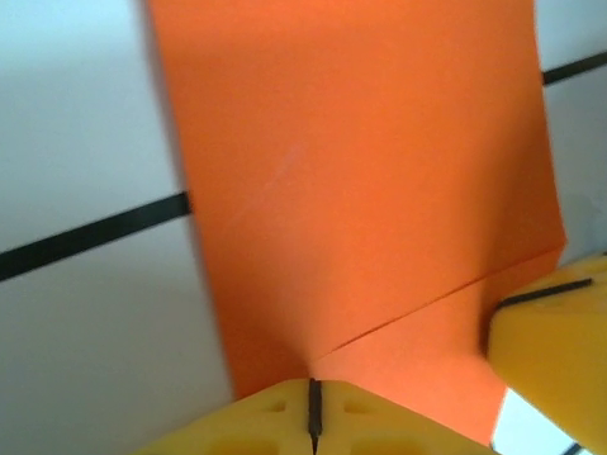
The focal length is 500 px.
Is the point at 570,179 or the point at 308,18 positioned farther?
the point at 570,179

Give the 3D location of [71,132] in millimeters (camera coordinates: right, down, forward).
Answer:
(-35, -14, 76)

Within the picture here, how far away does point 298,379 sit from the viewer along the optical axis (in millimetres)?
89

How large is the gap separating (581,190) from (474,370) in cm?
6.0

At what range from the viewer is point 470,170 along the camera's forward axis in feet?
0.375

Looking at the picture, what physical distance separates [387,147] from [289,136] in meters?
0.022

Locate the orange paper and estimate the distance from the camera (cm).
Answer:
[349,131], 9.8 cm

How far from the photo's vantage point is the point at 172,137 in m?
0.083

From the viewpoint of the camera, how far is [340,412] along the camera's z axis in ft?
0.258

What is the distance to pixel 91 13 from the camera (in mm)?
76

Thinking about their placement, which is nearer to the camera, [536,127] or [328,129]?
[328,129]

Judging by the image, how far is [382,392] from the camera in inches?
4.15

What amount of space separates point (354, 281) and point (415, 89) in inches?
1.67

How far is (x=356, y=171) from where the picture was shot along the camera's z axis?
0.099 metres

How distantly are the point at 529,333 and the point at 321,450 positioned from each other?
0.061 metres

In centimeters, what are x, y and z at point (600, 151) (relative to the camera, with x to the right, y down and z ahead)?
(8.4, -2.1, 14.0)

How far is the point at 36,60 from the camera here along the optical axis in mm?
73
